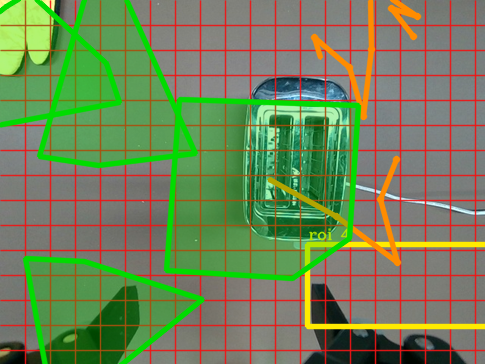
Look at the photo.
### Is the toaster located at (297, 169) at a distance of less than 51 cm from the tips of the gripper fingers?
Yes.

